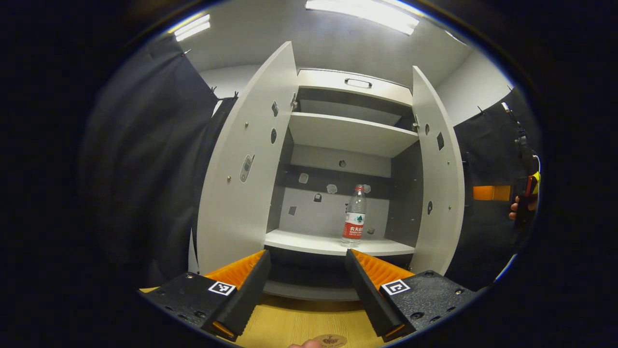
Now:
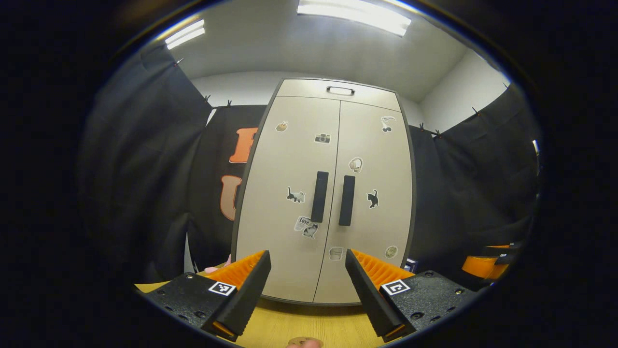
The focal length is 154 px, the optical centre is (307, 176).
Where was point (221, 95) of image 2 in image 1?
[228, 87]
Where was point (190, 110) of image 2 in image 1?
[196, 101]
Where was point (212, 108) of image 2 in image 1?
[218, 99]
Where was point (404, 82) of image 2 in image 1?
[410, 80]
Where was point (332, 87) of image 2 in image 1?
[350, 79]
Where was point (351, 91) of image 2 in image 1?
[369, 84]
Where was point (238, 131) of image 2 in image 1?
hidden
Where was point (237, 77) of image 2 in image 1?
[243, 71]
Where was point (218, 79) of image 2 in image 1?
[223, 73]
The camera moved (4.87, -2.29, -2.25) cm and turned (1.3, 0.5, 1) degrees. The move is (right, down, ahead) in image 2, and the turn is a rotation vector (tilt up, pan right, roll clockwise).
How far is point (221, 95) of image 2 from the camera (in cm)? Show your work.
In image 1: (228, 87)
Lens distortion: too large to triangulate
Depth by eye ~ 156.1 cm
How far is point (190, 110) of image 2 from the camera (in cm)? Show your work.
In image 1: (196, 101)
Lens distortion: too large to triangulate
Depth by eye ~ 74.3 cm
